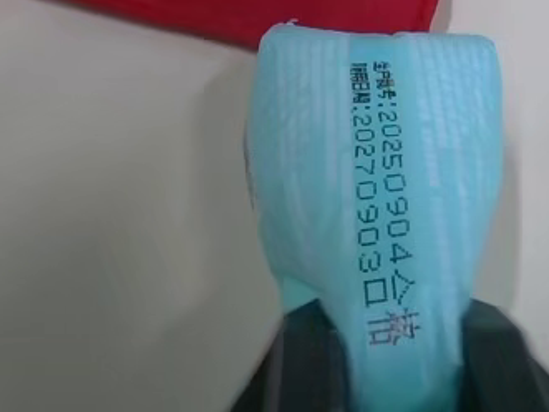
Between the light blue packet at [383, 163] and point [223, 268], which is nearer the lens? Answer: light blue packet at [383, 163]
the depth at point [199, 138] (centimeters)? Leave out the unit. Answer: 14.2
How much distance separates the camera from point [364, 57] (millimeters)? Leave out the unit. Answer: 106
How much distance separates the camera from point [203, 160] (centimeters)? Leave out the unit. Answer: 13.8
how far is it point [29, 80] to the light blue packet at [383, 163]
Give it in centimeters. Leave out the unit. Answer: 9.6
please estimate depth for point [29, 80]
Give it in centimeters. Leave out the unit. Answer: 15.3
